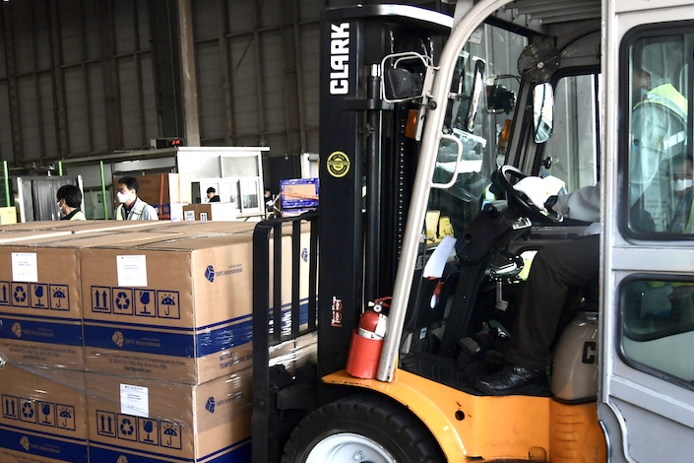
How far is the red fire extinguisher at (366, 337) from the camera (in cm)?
369.1
